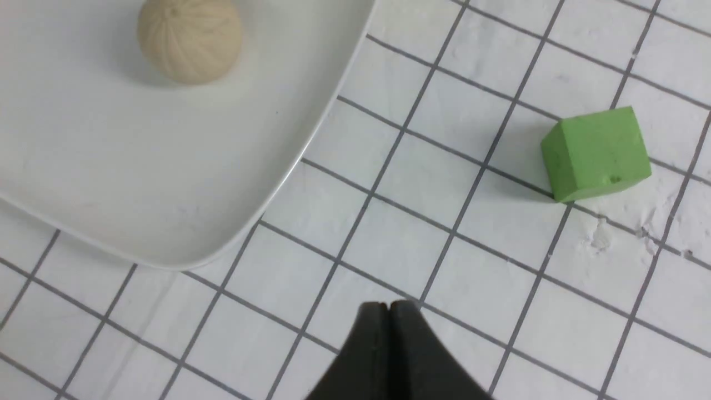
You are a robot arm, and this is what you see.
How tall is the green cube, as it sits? It stands 35 mm high.
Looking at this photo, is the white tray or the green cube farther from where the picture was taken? The white tray is further away.
